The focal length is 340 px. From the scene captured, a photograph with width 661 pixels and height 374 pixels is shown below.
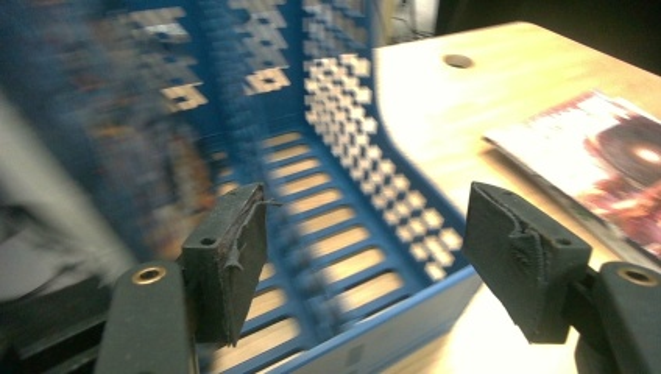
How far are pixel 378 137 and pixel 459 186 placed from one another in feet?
0.431

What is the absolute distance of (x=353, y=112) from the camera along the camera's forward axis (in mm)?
263

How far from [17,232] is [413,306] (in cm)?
23.2

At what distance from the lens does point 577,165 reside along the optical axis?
1.037 ft

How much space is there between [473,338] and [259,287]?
0.490 ft

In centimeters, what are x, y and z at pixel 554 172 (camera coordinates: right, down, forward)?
(20.4, -1.4, 30.8)

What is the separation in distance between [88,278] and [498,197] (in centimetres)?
25.4

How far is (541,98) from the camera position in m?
0.446

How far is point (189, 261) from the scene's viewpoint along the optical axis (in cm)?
6.8

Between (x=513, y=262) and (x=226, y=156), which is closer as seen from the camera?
(x=513, y=262)

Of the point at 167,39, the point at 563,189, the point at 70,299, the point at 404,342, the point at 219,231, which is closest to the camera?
the point at 219,231

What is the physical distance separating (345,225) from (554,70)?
444 mm

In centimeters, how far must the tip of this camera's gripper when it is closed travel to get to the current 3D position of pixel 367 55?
14.0

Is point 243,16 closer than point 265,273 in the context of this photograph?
No

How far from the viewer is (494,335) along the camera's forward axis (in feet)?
0.740

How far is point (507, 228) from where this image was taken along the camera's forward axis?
81 mm

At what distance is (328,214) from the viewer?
0.964ft

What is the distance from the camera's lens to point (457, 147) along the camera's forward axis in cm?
36.9

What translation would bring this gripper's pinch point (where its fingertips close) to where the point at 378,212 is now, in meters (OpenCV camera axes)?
(0.028, 0.013, 0.162)

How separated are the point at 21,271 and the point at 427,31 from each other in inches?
84.26

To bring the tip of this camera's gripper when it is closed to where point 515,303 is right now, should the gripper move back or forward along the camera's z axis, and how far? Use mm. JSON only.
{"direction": "back", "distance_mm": 36}

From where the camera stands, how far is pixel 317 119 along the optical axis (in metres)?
0.334

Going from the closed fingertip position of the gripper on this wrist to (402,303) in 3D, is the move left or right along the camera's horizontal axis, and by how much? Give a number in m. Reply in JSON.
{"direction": "right", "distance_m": 0.021}

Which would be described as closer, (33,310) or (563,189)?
(33,310)

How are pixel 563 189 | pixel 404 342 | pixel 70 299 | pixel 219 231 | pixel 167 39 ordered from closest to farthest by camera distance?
1. pixel 219 231
2. pixel 404 342
3. pixel 70 299
4. pixel 167 39
5. pixel 563 189

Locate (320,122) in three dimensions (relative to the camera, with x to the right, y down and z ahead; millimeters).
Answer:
(-11, -63, 329)

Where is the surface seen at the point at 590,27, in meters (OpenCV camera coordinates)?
(0.939, -0.581, 1.219)
